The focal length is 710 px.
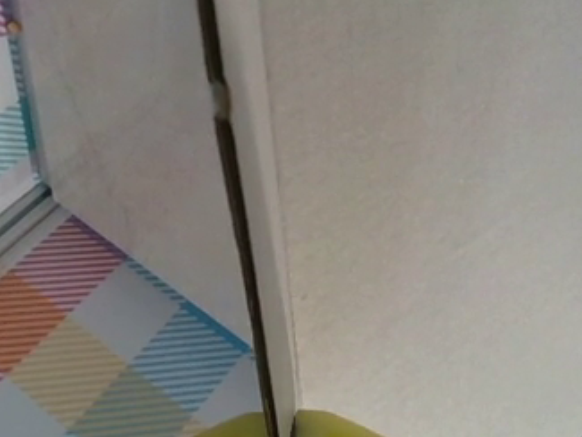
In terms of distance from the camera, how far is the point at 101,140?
2.008 feet

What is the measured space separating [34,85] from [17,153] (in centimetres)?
13.7

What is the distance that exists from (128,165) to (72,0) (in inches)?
6.37

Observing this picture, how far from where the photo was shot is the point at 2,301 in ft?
2.48

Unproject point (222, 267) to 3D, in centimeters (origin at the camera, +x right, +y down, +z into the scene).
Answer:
(-6.1, 4.4, 63.5)

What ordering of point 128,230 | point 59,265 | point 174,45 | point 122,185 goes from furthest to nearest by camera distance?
point 59,265
point 128,230
point 122,185
point 174,45

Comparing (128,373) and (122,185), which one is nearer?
(122,185)

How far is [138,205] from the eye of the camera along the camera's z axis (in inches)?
25.71

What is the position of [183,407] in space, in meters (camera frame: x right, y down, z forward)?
(-0.111, 0.193, 0.729)

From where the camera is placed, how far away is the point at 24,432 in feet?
2.26

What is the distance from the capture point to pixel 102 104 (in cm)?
56.9

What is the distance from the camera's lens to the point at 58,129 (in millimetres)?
647

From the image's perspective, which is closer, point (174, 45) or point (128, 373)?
point (174, 45)

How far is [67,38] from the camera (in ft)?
1.75

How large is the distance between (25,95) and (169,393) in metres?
0.34

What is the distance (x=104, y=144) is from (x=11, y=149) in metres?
0.16

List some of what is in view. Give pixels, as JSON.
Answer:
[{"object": "sheet", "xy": [513, 76]}]

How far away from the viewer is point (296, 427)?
0.282 feet
